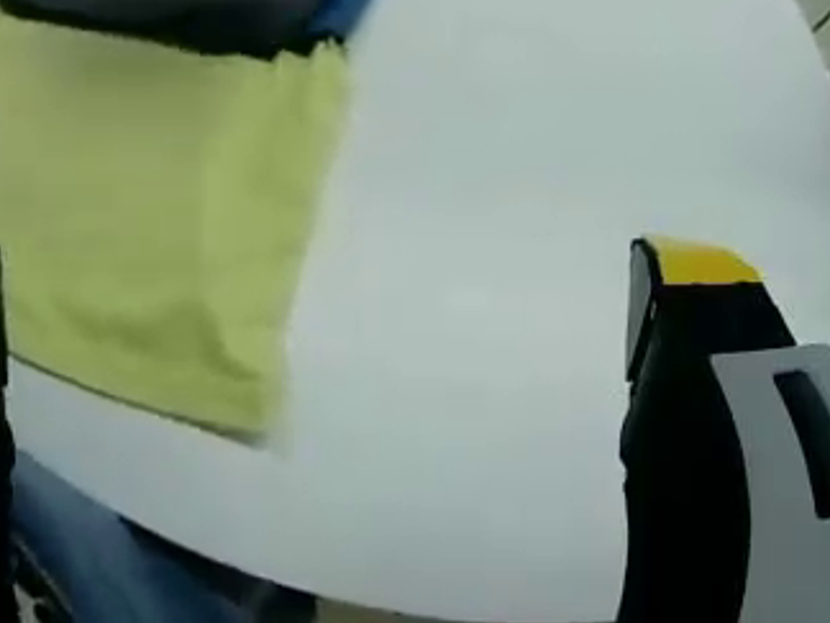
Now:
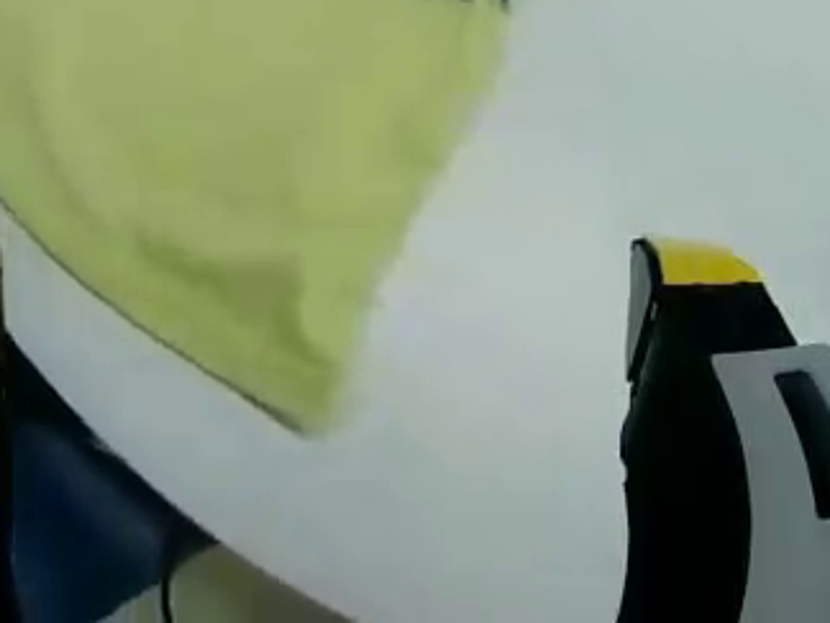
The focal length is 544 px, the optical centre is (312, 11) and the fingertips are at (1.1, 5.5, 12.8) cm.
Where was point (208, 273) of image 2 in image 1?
[137, 329]
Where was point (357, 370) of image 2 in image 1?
[285, 379]
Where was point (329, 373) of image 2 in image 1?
[261, 385]
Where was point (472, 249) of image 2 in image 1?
[362, 257]
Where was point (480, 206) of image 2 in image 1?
[359, 220]
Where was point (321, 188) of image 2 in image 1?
[214, 240]
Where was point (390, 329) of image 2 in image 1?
[305, 341]
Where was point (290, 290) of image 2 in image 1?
[210, 327]
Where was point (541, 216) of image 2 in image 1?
[419, 215]
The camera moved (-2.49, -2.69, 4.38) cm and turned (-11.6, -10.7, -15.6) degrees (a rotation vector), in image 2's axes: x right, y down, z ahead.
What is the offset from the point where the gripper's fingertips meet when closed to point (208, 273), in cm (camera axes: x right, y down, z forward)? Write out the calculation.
Same point in image 1: (137, 329)
Lens distortion: too large to triangulate
Depth by eye ≈ 19.9 cm
Right of the camera ≈ -4.2 cm
Down from the camera ≈ 10.6 cm
From the fingertips = (right, down, depth) - fingertips = (-4.2, 10.6, 19.9) - (1.1, 5.5, 12.8) = (-5.3, 5.1, 7.1) cm
Between the fingers? no
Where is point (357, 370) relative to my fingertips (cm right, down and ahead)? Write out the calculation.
Same point in image 1: (285, 379)
Lens distortion: large, but it mostly cancels out here
Corrected for the turn = (285, 379) rotated by (11.6, 10.7, 15.6) degrees = (310, 230)
Disparity in y = 230 - 370 = -140 px
Pixels from centre = 230 - 11 = 219 px
Depth = (focal length * move down - pixels from centre * move ahead) / disparity = (544 * (-2.69) - 219 * 4.38) / (-140) = (-1463.36 - 959.22) / (-140) = -2422.58 / (-140) = 17.3 cm
Right of the camera ≈ 1.7 cm
Down from the camera ≈ 13.6 cm
From the fingertips = (right, down, depth) - fingertips = (1.7, 13.6, 17.3) - (1.1, 5.5, 12.8) = (0.6, 8.1, 4.5) cm
Between the fingers? no
